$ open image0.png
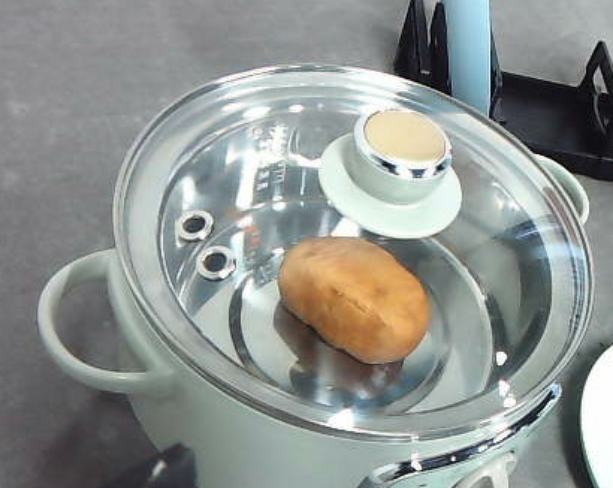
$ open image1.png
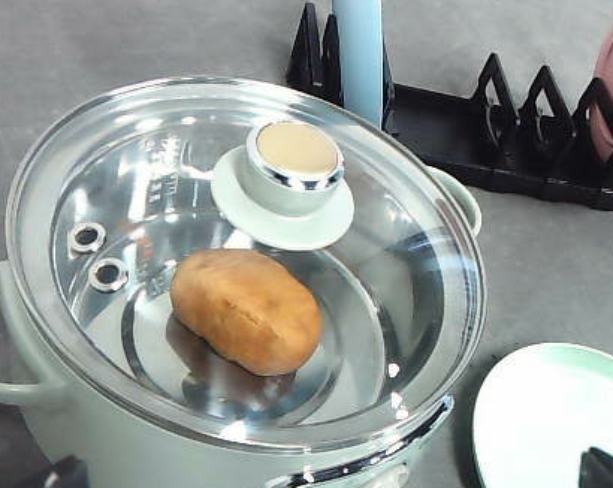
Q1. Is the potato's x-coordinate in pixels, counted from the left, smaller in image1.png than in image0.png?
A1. yes

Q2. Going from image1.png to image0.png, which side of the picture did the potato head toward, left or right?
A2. right

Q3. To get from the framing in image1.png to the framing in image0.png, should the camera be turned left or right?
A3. left

